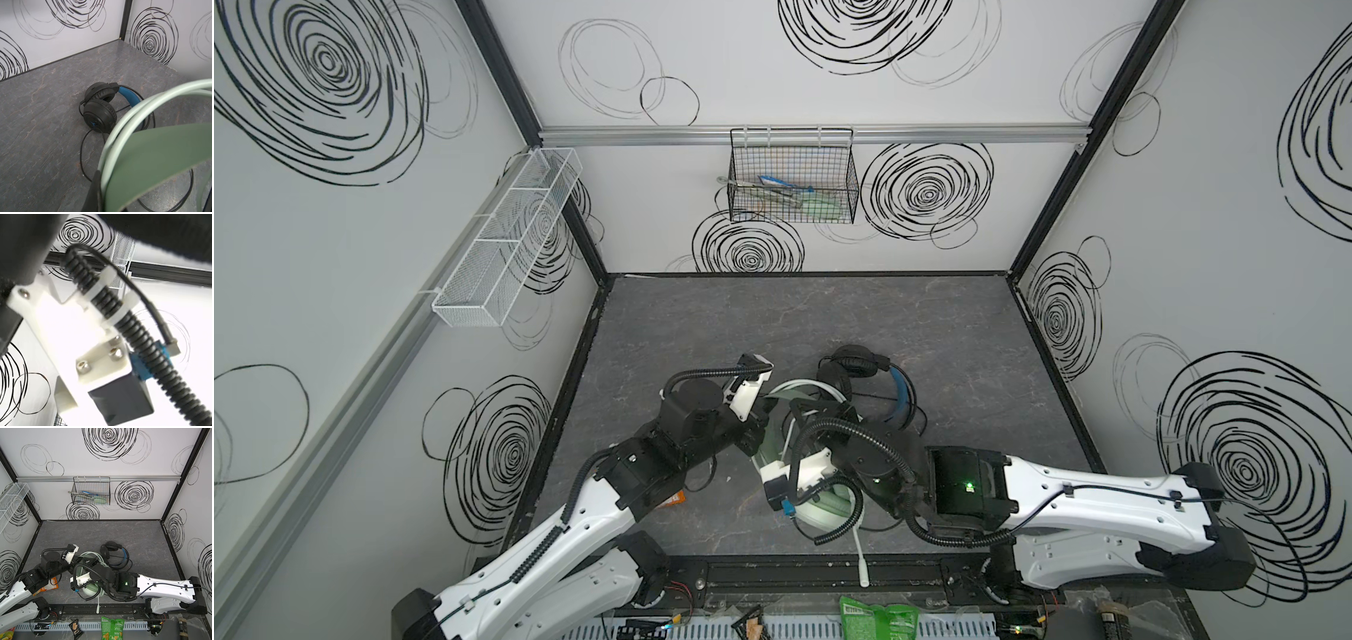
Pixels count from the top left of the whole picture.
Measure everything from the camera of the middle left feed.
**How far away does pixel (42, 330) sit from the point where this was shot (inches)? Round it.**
about 4 in

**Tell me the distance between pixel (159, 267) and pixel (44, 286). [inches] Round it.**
about 31 in

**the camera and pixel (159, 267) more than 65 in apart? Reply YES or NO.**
NO

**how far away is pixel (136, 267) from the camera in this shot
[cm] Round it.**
about 86 cm

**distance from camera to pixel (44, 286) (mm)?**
about 119 mm

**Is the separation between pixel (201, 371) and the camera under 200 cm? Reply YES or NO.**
YES

